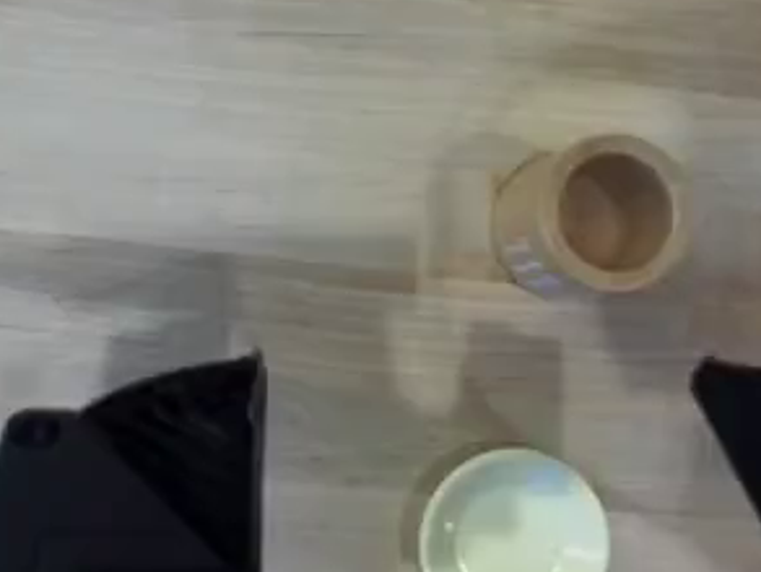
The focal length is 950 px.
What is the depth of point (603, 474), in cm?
40.1
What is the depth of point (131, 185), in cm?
38.8
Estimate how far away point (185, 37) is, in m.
0.391
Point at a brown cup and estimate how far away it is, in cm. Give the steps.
Position in the image: (585, 211)
Edge pixels: (495, 223), (681, 208)
Size in pixels = √((681 - 495)² + (223 - 208)²) = 187 px
Actual size ≈ 6.9 cm
Distance from the camera = focal length × actual size / size in pixels = 950 × 6.9 / 187 = 35.1 cm
